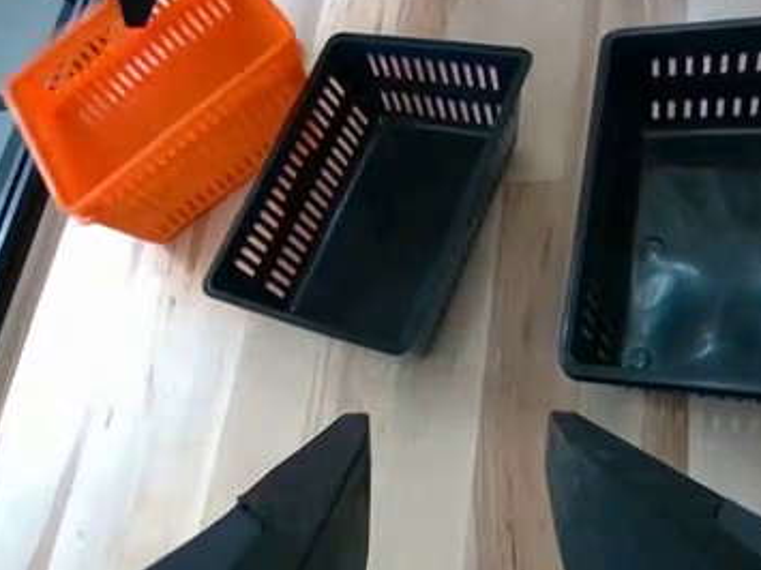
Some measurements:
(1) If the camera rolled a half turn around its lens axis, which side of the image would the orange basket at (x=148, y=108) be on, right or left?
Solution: right
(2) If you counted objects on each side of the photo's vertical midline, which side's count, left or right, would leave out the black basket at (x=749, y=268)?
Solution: left
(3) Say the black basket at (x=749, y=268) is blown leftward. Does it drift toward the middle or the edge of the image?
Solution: the middle
